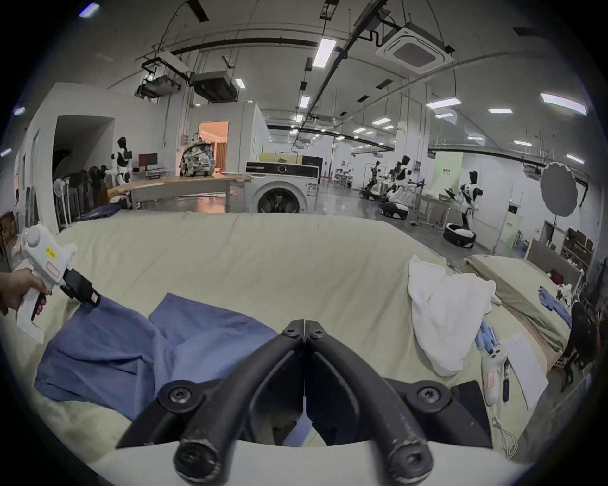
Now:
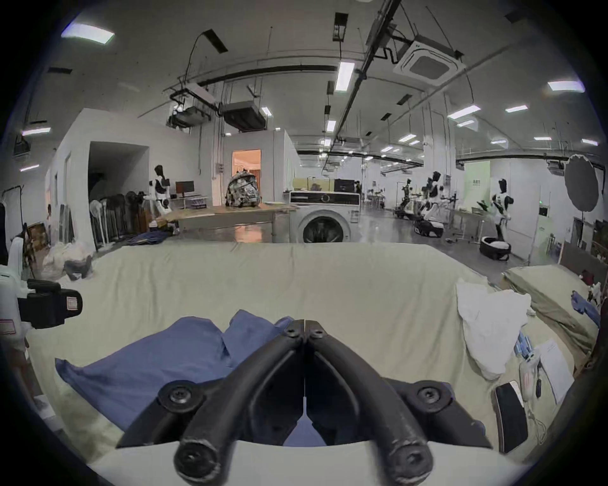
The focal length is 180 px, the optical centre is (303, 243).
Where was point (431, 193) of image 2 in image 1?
[398, 176]
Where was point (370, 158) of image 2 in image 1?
[342, 138]
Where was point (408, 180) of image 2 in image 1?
[377, 162]
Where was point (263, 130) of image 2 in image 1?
[233, 101]
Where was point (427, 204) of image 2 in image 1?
[394, 186]
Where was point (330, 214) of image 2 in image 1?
[286, 186]
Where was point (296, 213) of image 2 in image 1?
[251, 183]
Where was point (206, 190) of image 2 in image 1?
[170, 162]
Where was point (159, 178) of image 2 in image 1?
[121, 151]
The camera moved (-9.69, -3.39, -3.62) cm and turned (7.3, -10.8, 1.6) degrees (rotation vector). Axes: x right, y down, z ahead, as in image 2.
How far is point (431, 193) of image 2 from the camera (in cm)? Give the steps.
In image 1: (398, 176)
Lens distortion: too large to triangulate
Depth ≈ 344.1 cm
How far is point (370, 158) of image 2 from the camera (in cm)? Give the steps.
In image 1: (342, 138)
Lens distortion: too large to triangulate
Depth ≈ 682.8 cm
